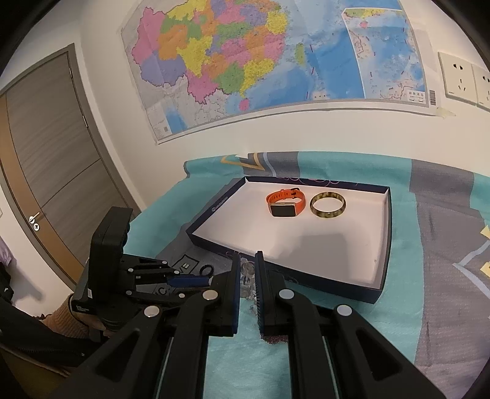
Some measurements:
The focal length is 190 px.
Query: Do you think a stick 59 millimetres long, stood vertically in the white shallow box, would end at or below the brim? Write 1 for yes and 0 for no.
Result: 0
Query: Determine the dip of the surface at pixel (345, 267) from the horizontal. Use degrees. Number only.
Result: 0
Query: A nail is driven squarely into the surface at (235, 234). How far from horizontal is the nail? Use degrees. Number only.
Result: 90
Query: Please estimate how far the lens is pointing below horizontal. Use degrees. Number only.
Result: 30
